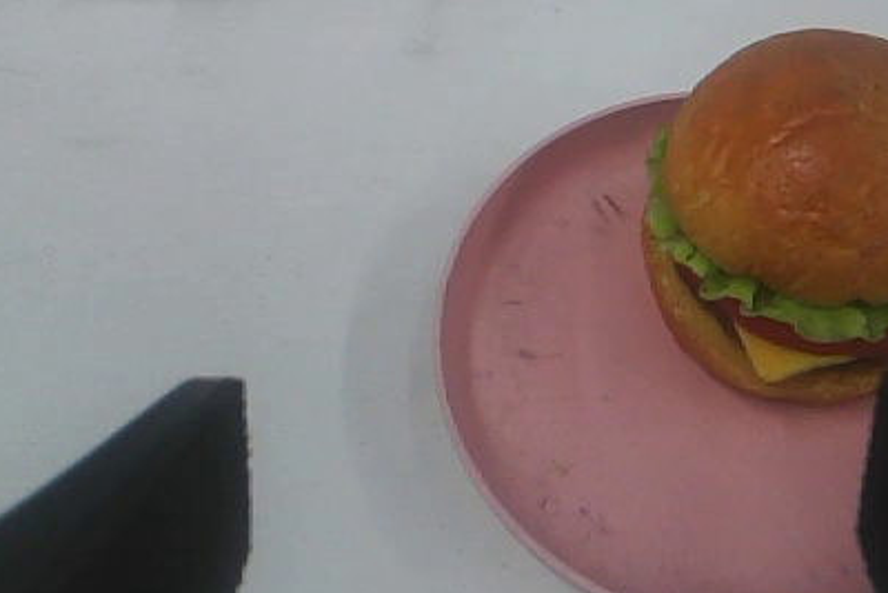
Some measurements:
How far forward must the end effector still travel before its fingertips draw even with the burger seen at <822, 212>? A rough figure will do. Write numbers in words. Twenty centimetres
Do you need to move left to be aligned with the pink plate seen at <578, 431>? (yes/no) No
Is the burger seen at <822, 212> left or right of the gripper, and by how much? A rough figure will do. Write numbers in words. Right eight centimetres
